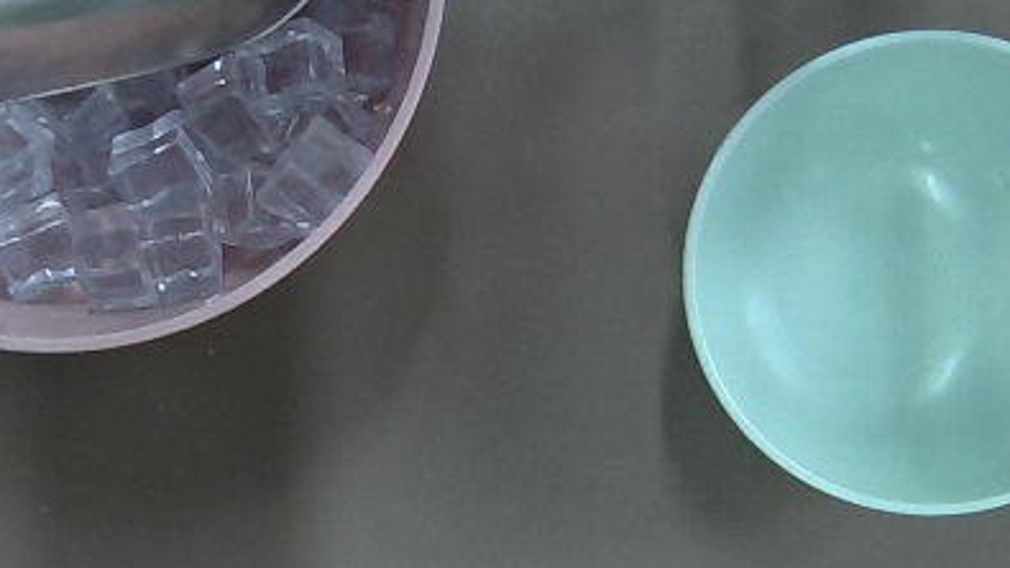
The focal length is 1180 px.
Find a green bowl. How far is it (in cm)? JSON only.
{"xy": [929, 252], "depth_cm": 38.0}
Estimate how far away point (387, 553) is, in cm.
39.2
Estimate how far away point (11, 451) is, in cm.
39.7
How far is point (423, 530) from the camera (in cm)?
39.2
